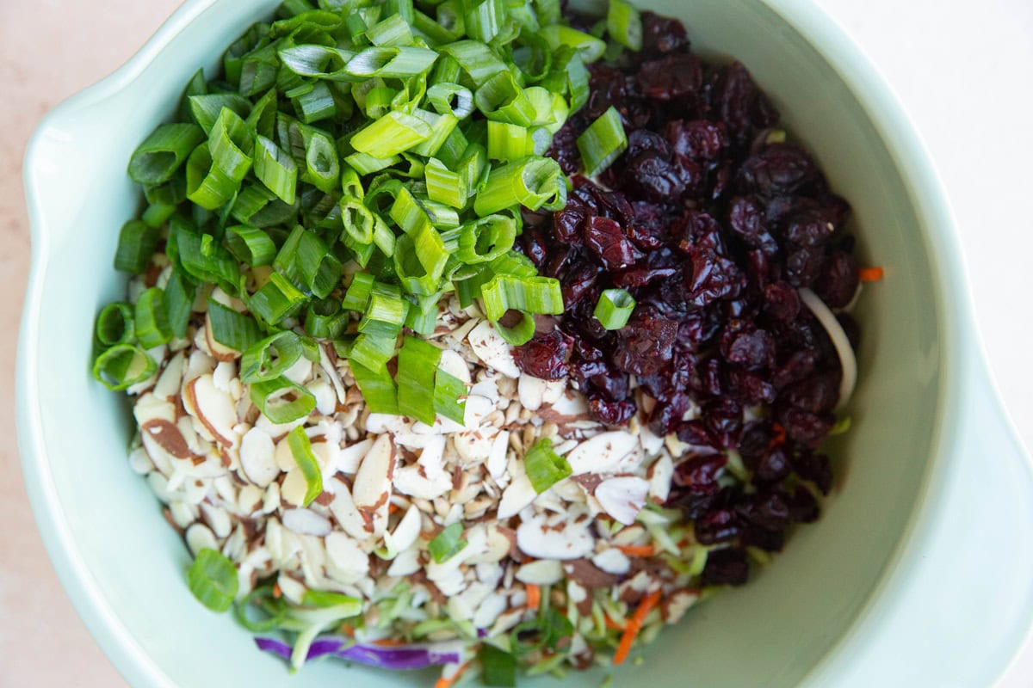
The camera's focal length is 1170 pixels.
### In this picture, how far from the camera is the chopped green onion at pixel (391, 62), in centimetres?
21.9 centimetres

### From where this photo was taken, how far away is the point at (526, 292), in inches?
9.0 inches

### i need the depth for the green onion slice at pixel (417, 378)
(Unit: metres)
0.233 metres

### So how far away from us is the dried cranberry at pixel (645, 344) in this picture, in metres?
0.235 metres

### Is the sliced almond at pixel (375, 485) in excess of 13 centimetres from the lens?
yes

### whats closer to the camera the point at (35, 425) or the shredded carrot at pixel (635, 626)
the point at (35, 425)

